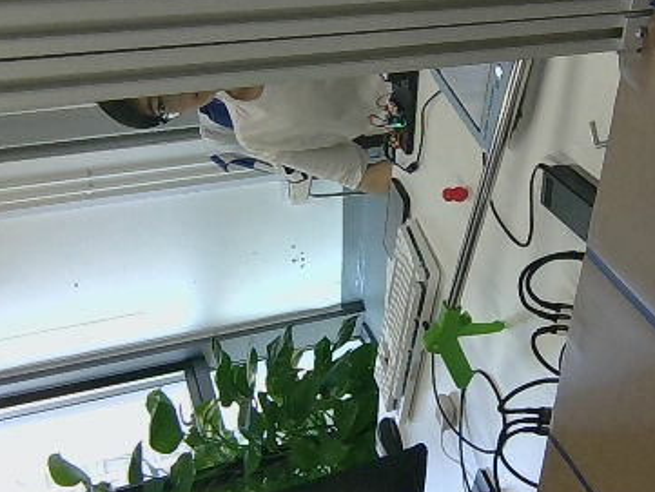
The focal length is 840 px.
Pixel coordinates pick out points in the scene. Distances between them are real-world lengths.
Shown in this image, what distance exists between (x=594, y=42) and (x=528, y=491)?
2.210 feet

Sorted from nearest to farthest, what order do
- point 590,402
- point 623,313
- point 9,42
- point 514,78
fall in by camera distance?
point 9,42
point 623,313
point 590,402
point 514,78

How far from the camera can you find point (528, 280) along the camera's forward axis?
92.2 cm

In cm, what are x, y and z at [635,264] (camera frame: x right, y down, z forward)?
(25.8, 1.6, 68.5)

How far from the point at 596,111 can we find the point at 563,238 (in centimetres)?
16.2

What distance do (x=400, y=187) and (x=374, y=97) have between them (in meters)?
0.332

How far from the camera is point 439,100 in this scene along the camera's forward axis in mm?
1204

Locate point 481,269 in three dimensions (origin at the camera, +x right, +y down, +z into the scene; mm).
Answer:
(213, 33, 1155)

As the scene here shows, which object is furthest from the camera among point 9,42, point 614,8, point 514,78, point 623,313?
point 514,78

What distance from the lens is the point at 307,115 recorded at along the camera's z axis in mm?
1657

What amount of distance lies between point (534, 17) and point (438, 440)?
1.002 m

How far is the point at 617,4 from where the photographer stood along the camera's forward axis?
58.5 cm

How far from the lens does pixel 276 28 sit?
525mm

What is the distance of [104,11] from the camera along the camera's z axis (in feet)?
1.629

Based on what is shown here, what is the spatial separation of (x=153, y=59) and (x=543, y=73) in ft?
1.733

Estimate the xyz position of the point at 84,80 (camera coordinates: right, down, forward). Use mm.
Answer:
(-141, -97, 512)

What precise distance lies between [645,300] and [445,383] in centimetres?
70.0

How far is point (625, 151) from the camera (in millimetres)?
671

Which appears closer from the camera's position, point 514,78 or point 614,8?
point 614,8

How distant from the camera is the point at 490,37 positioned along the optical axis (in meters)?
0.571

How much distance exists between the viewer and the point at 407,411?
5.162 feet

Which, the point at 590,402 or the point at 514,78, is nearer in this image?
the point at 590,402
